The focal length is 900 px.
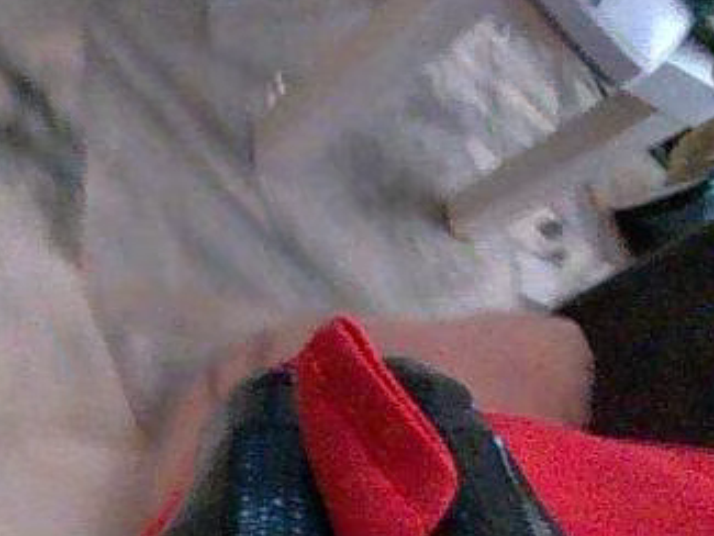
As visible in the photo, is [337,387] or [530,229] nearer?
[337,387]

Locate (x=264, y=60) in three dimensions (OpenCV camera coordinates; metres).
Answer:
(-0.104, -0.228, 0.995)

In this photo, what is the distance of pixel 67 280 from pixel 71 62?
22.1 cm

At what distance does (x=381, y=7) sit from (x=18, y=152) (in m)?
0.344

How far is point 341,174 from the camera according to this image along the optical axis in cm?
100.6

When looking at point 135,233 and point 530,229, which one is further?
point 530,229

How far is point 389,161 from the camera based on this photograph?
1.065 meters

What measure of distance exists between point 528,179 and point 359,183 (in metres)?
0.186

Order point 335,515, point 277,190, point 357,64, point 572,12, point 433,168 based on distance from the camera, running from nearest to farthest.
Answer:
1. point 335,515
2. point 572,12
3. point 357,64
4. point 277,190
5. point 433,168

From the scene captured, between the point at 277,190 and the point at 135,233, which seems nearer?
the point at 135,233

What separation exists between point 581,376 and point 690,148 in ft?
2.514

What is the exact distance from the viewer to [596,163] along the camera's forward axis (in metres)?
0.961

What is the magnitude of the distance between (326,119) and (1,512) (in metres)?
0.464

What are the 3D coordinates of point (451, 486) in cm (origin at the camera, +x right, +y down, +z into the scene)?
(0.7, 1.6, 6.2)

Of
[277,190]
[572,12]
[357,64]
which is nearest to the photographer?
[572,12]

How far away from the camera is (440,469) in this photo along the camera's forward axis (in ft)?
0.204

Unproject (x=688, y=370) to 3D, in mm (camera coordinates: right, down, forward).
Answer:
(209, 66, 579)

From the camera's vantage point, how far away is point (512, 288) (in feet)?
3.703

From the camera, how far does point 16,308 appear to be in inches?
28.20

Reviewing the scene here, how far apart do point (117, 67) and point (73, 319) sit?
27.0 cm

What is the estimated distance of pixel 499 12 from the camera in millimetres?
736

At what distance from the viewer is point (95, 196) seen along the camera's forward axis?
802mm

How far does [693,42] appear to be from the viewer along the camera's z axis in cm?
84.8
